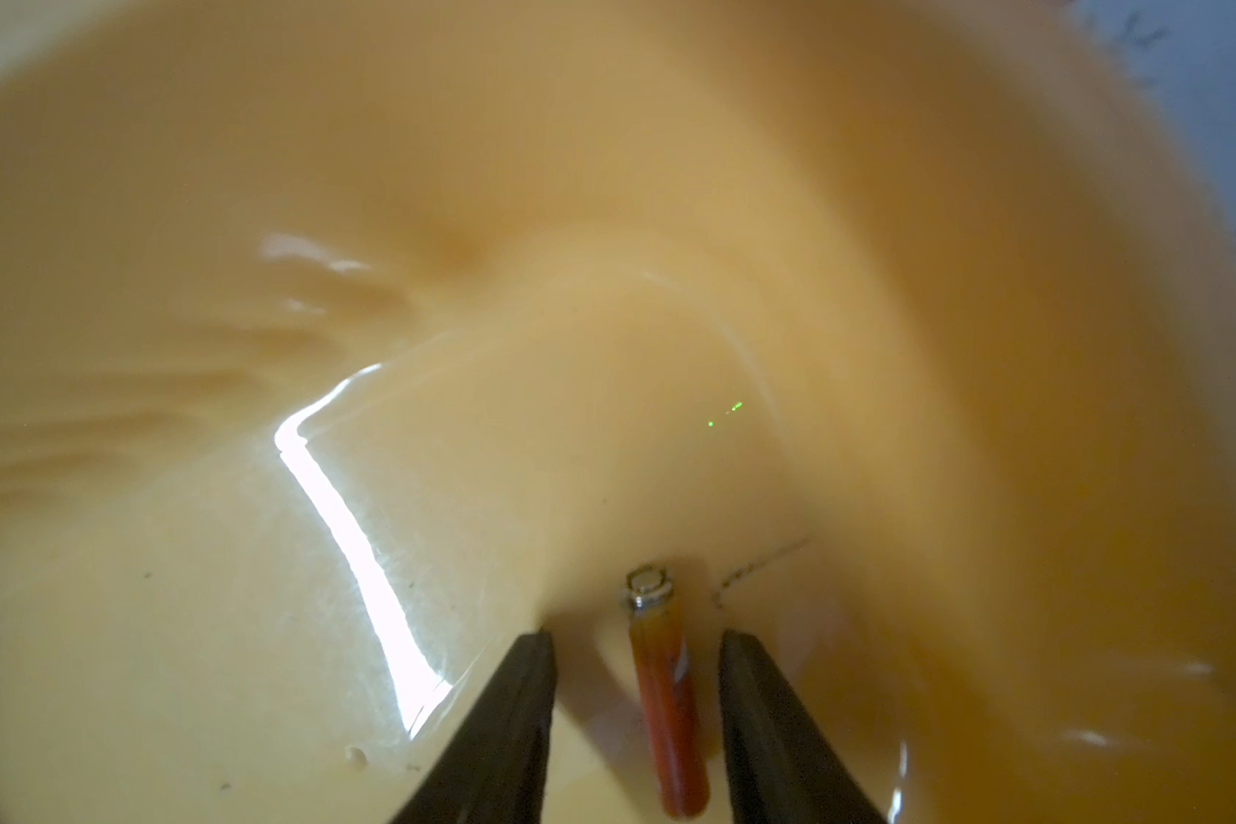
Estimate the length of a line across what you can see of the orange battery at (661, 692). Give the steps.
Actual size ≈ 1.0 cm
Edges: (640, 696), (692, 687)
Size in pixels = √((692 - 640)² + (696 - 687)²) = 53 px
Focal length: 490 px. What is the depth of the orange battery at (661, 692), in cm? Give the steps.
Depth = focal length × actual size / size in pixels = 490 × 1.0 / 53 = 9.2 cm
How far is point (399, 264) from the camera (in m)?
0.085
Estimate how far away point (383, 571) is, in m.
0.096
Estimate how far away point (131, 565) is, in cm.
9.6
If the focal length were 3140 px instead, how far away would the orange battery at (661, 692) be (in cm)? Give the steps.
Depth = focal length × actual size / size in pixels = 3140 × 1.0 / 53 = 59.2 cm
